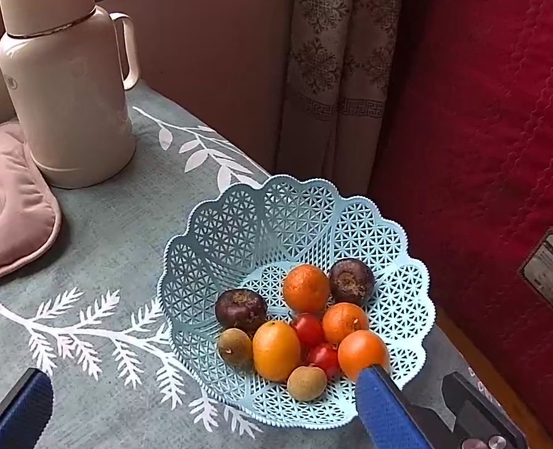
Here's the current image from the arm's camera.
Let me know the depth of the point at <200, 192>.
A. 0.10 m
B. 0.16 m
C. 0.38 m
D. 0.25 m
C
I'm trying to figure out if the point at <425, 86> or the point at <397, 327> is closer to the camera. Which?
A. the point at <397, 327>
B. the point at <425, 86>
A
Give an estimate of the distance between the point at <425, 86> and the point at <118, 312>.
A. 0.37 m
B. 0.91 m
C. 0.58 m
B
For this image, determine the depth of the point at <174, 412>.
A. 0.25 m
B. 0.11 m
A
